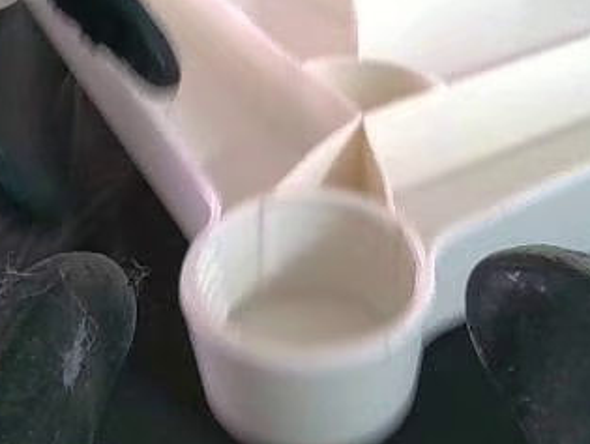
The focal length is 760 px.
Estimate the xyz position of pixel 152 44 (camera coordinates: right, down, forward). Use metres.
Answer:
(-0.044, -0.055, 0.230)

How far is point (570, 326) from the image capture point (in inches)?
3.23

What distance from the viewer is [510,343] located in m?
0.092

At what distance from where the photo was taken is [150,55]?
0.230 metres

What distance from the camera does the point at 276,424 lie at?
0.534 ft

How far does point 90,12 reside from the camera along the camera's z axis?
0.763ft

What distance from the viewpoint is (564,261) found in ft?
0.296

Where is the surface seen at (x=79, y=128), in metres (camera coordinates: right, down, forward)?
(-0.083, -0.036, 0.286)

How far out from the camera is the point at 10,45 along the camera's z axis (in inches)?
13.11

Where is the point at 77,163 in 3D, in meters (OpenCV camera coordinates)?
(-0.079, -0.021, 0.270)

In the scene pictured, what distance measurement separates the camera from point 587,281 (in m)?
0.085

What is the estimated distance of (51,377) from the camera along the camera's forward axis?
0.072 metres
